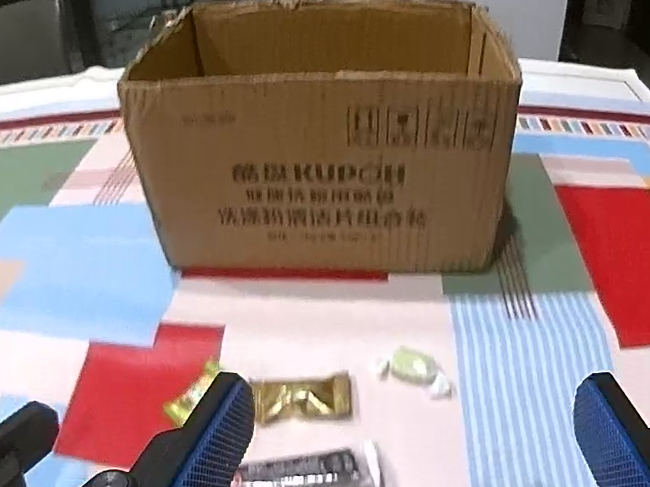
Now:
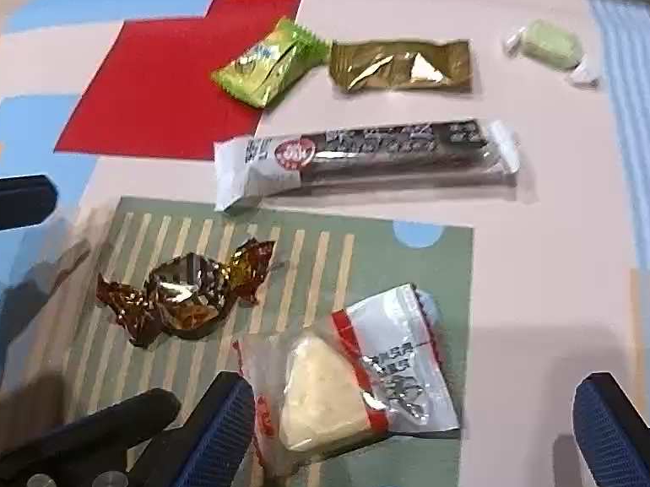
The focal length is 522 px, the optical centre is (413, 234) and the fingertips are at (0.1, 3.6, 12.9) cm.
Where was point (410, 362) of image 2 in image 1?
out of view
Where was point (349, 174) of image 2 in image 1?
out of view
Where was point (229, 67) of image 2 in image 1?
[174, 402]
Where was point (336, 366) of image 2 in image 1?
out of view
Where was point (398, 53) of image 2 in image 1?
[295, 392]
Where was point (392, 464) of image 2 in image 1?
out of view
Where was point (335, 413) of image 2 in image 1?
out of view
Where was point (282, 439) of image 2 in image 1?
out of view
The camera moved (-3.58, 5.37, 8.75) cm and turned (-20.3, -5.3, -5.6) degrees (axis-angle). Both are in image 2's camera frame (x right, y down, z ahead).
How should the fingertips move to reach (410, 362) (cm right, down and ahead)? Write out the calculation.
Match in image 1: out of view, so can't triangulate
Estimated depth ≈ 14.2 cm
Right of the camera = (x − centre x) × depth ÷ focal length = (410 − 413) × 14.2 ÷ 522 = -0.1 cm
Down from the camera = (y − centre y) × depth ÷ focal length = (362 − 234) × 14.2 ÷ 522 = 3.5 cm
Offset = (right, down, depth) − fingertips = (-0.1, 3.5, 14.2) − (0.1, 3.6, 12.9) = (-0.2, -0.1, 1.3) cm
Between the fingers? maybe
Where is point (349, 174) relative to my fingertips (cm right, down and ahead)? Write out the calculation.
Match in image 1: out of view, so can't triangulate
Estimated depth ≈ 17.0 cm
Right of the camera = (x − centre x) × depth ÷ focal length = (349 − 413) × 17.0 ÷ 522 = -2.1 cm
Down from the camera = (y − centre y) × depth ÷ focal length = (174 − 234) × 17.0 ÷ 522 = -2.0 cm
Offset = (right, down, depth) − fingertips = (-2.1, -2.0, 17.0) − (0.1, 3.6, 12.9) = (-2.2, -5.6, 4.1) cm
Between the fingers? no
